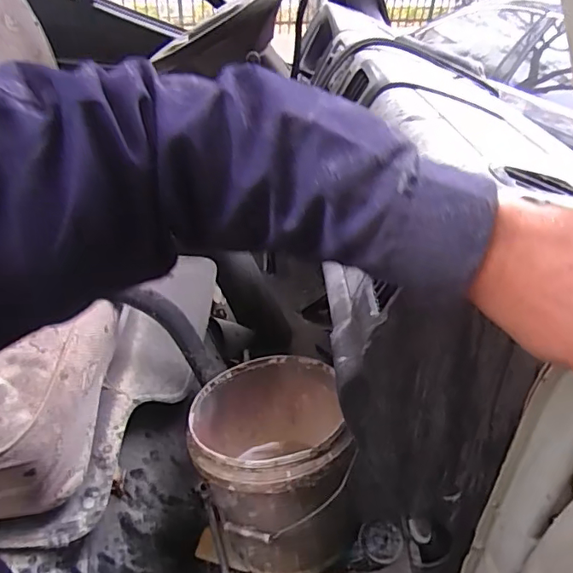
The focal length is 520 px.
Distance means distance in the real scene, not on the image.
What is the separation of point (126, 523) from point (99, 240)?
64.4 cm

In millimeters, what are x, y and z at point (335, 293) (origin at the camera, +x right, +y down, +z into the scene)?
(56, 8, 587)

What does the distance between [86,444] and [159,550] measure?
25.5 cm

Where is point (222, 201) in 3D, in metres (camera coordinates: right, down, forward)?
(-0.040, -0.052, 0.319)

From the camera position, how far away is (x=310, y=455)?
717 mm

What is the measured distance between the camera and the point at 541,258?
28.8 centimetres

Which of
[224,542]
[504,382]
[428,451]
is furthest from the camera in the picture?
[224,542]

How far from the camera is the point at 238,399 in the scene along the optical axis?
0.94 meters

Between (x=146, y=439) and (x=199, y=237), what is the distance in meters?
0.68

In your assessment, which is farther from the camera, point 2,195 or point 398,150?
point 398,150

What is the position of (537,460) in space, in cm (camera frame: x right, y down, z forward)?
(22.7, 15.7, 46.8)

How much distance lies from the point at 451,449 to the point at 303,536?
0.37 m

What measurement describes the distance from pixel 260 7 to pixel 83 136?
0.94m

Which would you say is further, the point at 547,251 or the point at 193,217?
the point at 193,217

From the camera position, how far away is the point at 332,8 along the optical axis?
1.35 metres

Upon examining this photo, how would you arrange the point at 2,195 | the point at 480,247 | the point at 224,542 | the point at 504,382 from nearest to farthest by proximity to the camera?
the point at 2,195
the point at 480,247
the point at 504,382
the point at 224,542

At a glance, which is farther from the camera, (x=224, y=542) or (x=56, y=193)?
(x=224, y=542)

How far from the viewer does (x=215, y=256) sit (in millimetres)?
1166

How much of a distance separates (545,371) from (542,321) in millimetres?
153

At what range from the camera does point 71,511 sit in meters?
0.69

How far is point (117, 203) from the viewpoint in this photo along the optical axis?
0.978 feet

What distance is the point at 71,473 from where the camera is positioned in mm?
666

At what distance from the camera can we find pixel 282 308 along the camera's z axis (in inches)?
58.79
